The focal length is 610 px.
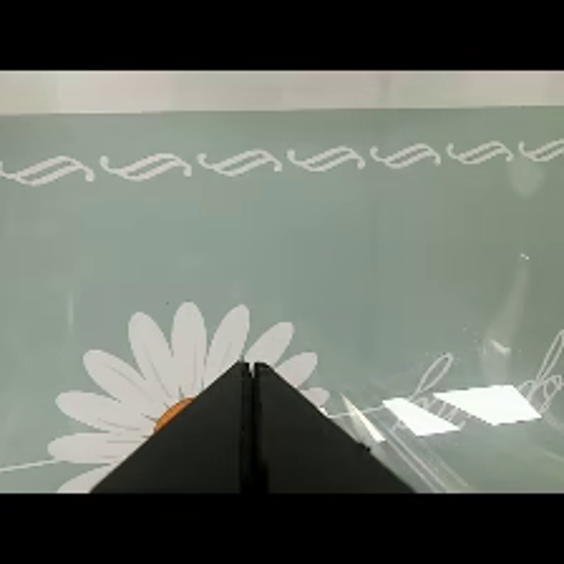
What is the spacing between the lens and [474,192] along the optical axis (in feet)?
0.870

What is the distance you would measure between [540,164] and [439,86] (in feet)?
0.210

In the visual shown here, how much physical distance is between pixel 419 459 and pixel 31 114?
0.755 ft

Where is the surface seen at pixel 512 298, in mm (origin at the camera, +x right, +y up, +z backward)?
(118, -3, -287)

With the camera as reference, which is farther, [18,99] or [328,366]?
[328,366]

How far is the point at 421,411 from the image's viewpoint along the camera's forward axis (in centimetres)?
29.0

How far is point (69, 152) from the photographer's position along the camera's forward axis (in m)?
0.212

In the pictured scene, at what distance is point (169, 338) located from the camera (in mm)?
242

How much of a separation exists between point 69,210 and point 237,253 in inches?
2.58

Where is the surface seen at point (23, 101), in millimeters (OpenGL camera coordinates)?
(-80, 64, -204)

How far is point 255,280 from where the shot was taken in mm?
246

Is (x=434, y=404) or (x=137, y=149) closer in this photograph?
(x=137, y=149)

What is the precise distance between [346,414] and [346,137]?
12.3cm

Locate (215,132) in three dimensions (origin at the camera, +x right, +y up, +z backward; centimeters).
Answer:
(-1.8, 5.9, -22.5)

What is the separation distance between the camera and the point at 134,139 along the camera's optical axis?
21.7 cm

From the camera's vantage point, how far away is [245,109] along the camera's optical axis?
0.226 m

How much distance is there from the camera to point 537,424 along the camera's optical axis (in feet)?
1.032

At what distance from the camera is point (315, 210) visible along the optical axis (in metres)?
0.245

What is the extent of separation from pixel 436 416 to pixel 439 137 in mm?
132

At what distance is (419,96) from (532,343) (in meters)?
0.137
